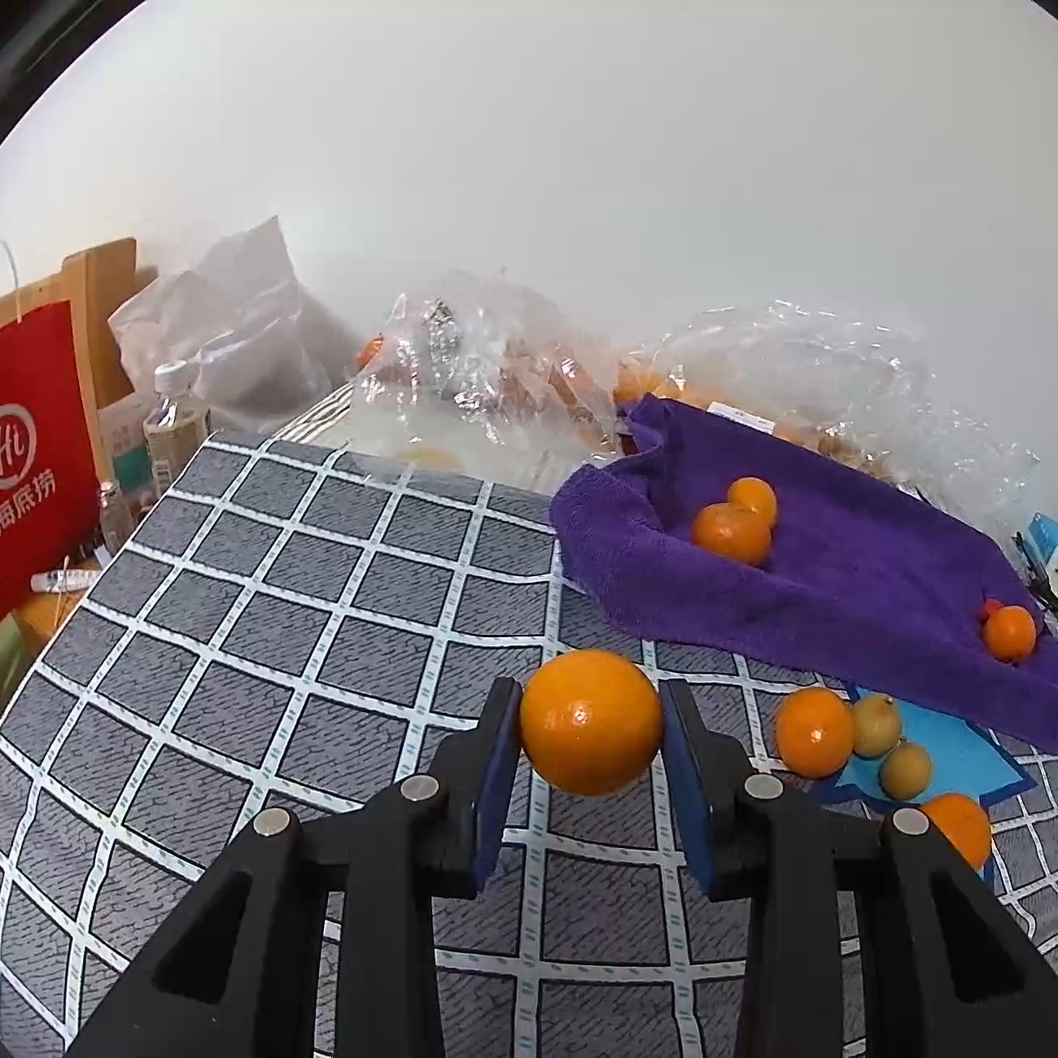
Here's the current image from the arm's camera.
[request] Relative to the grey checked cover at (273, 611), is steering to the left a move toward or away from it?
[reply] Toward.
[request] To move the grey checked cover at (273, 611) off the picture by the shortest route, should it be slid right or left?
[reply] Left.
